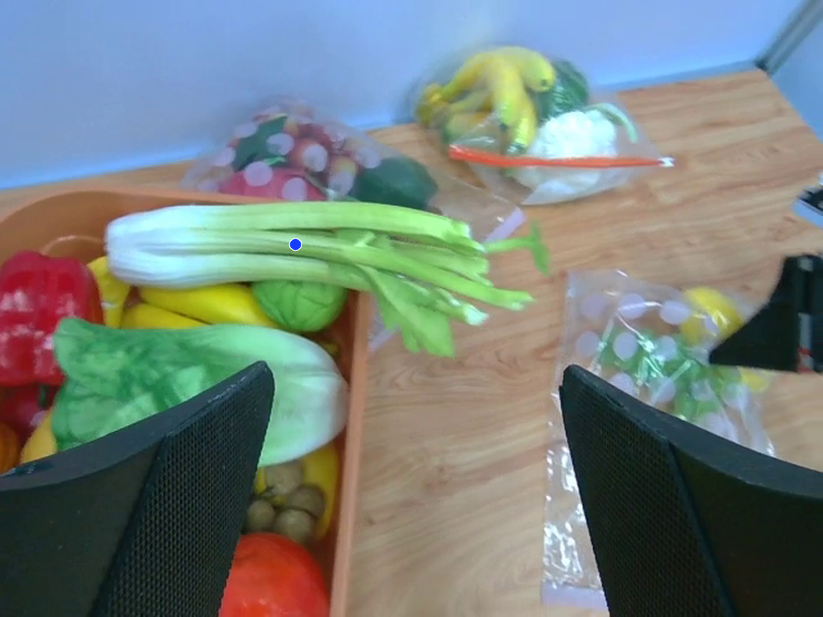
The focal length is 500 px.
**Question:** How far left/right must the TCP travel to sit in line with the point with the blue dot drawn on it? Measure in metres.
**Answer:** 0.079 metres left

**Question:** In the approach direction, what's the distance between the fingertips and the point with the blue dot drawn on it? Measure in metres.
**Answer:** 0.158 metres

